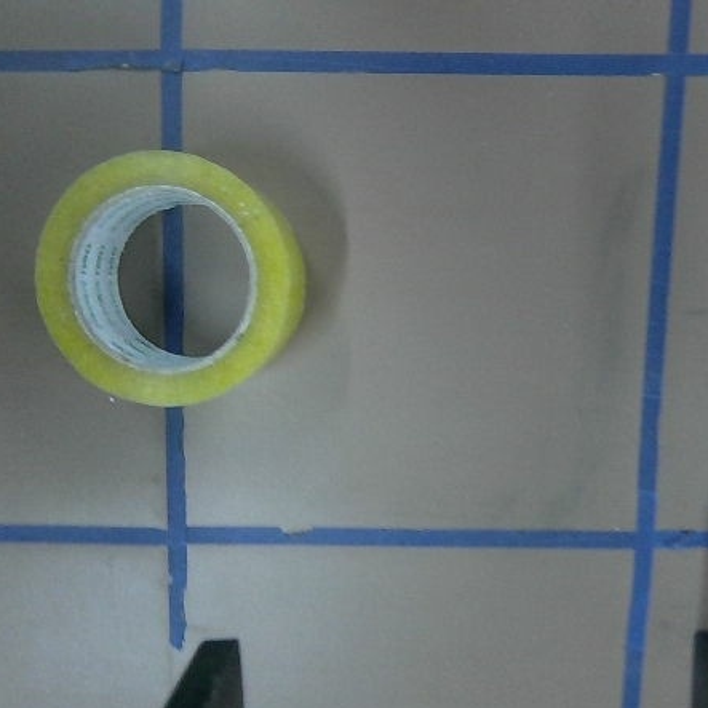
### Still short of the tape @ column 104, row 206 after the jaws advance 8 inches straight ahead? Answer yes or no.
no

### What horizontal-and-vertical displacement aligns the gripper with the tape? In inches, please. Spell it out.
left six inches, up five inches

